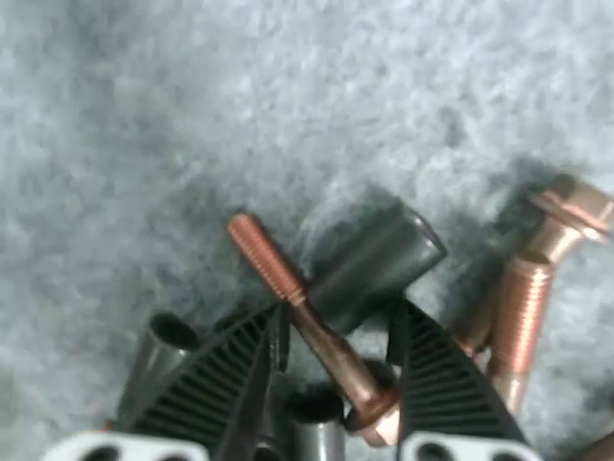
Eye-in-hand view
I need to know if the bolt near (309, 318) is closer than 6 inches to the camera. yep
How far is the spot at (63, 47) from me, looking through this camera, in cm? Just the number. 12.0
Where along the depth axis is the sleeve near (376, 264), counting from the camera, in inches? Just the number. 4.2
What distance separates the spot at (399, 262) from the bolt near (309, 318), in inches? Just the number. 1.2
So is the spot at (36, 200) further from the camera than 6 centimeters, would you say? yep
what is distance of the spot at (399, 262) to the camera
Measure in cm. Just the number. 10.5
